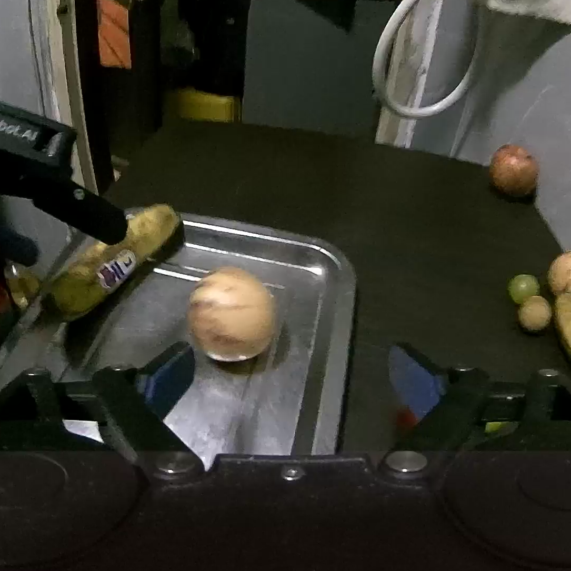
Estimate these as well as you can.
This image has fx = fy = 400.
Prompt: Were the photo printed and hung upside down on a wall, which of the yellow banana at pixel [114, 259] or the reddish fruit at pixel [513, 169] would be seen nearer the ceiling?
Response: The yellow banana

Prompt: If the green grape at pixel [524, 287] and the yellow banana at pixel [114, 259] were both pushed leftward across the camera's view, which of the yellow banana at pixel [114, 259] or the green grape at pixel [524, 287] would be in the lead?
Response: The yellow banana

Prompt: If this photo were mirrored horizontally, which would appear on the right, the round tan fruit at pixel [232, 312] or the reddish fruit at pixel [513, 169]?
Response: The round tan fruit

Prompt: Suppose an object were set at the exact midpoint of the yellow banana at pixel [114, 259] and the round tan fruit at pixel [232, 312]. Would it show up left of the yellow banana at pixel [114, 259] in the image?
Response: No

